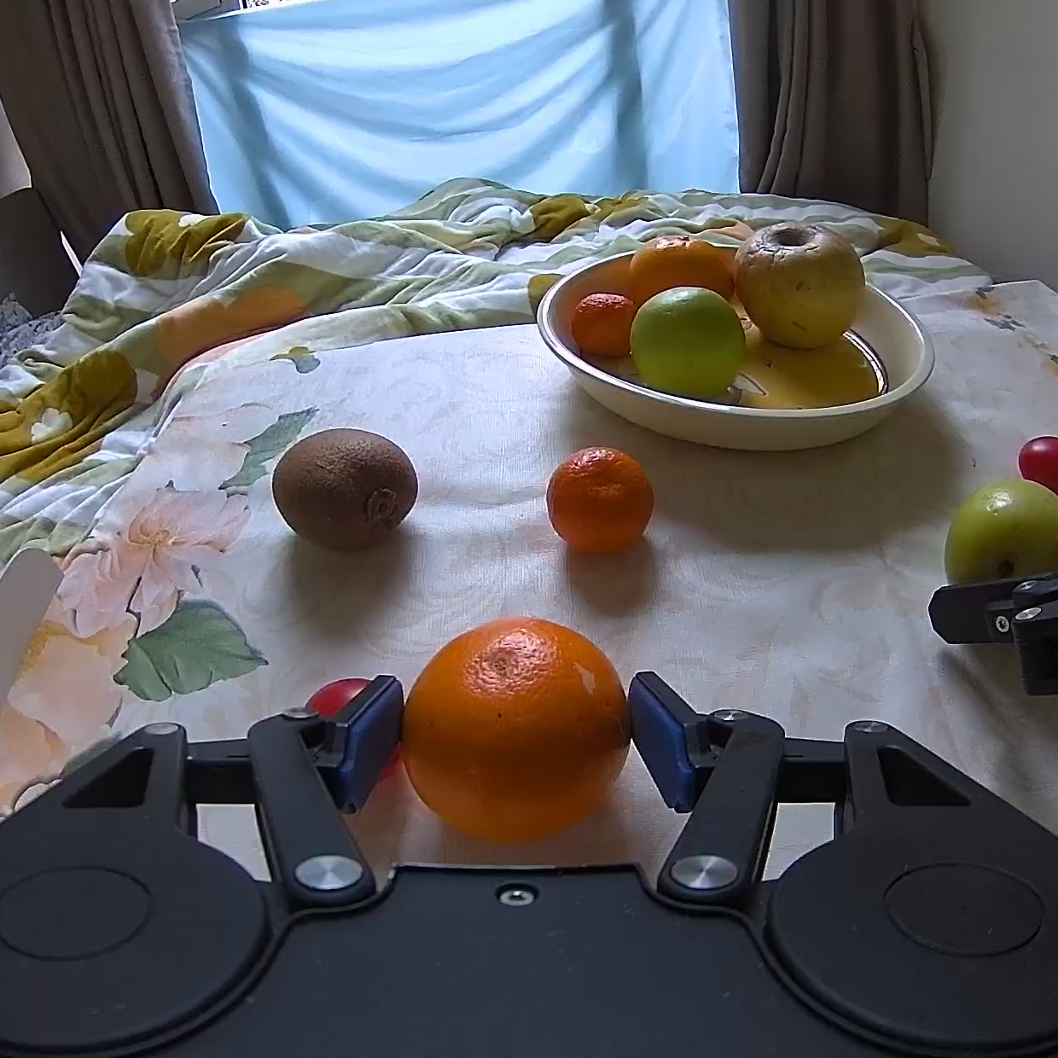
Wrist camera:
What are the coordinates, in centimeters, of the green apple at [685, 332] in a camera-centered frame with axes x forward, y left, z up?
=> (25.5, -7.2, 9.1)
